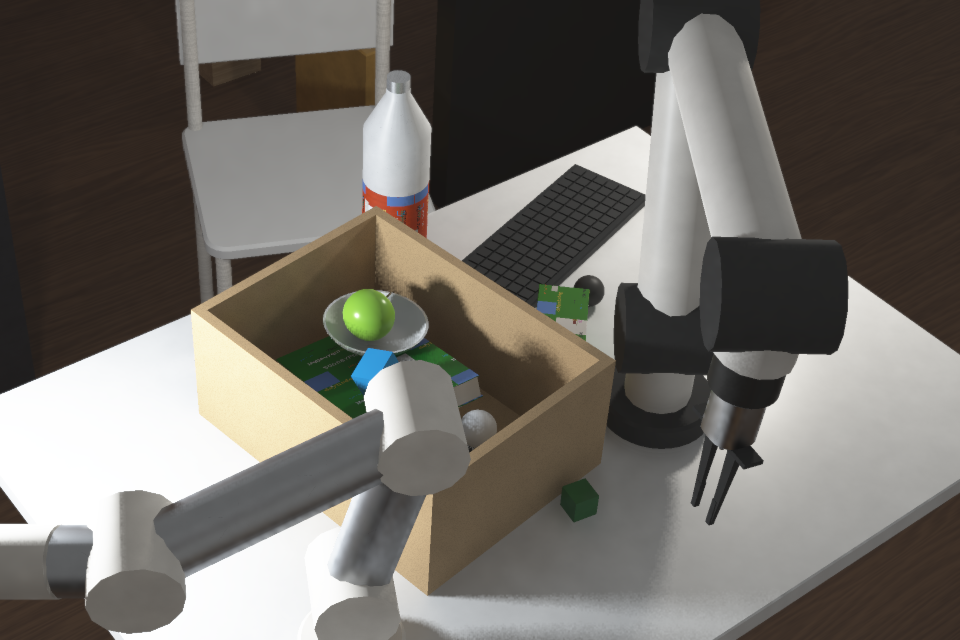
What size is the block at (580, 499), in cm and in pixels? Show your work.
True size ≈ 4.5 cm
Edge pixels: (561, 506), (596, 494)
Size in pixels = √((596 − 561)² + (506 − 494)²) = 37 px
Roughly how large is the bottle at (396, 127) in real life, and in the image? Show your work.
True size ≈ 20.0 cm
Edge pixels: (395, 217), (398, 70)
Size in pixels = √((398 − 395)² + (217 − 70)²) = 147 px
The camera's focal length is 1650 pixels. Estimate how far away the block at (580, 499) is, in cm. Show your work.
Depth = focal length × true size ÷ size in pixels = 1650 × 4.5 ÷ 37 = 200.7 cm
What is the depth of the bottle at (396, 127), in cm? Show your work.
Depth = focal length × true size ÷ size in pixels = 1650 × 20.0 ÷ 147 = 224.5 cm
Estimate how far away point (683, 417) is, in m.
2.037
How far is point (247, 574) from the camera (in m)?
1.856
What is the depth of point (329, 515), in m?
1.924
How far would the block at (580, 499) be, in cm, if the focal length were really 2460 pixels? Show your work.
Depth = focal length × true size ÷ size in pixels = 2460 × 4.5 ÷ 37 = 299.2 cm
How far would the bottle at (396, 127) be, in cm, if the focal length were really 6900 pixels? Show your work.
Depth = focal length × true size ÷ size in pixels = 6900 × 20.0 ÷ 147 = 938.8 cm
